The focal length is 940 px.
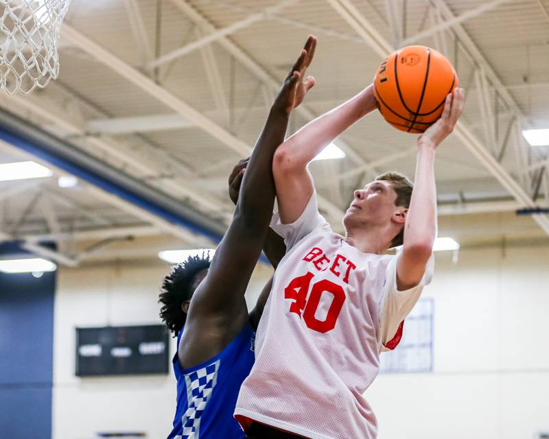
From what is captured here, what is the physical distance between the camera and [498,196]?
15836mm

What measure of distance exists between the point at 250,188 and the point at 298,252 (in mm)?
272

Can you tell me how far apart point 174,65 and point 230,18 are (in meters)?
1.22

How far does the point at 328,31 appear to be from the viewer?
32.1 ft

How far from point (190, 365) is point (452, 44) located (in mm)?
8369

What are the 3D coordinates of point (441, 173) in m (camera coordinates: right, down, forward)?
(2.70, -0.75, 15.19)

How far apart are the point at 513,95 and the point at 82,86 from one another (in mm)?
5662

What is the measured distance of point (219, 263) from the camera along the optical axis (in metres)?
3.08

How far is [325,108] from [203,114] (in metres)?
1.94

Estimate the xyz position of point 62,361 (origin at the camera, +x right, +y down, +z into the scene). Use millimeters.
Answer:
(-4169, 2791, 18500)

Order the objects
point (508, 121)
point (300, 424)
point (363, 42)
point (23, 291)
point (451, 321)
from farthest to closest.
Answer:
1. point (23, 291)
2. point (451, 321)
3. point (508, 121)
4. point (363, 42)
5. point (300, 424)

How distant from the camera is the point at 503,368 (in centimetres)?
1563

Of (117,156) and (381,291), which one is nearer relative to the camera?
(381,291)

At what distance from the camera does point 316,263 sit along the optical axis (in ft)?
10.1

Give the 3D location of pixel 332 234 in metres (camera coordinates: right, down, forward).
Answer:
(0.20, 0.05, 3.22)

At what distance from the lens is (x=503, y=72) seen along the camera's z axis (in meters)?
11.8

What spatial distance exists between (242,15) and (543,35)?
11.3ft

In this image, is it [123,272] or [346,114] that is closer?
[346,114]

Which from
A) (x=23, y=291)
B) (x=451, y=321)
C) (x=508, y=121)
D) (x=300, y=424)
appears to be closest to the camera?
(x=300, y=424)

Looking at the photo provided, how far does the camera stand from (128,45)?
1102 cm

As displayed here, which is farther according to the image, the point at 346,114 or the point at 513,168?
the point at 513,168

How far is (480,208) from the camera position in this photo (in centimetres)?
1531

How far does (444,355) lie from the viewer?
15.9m
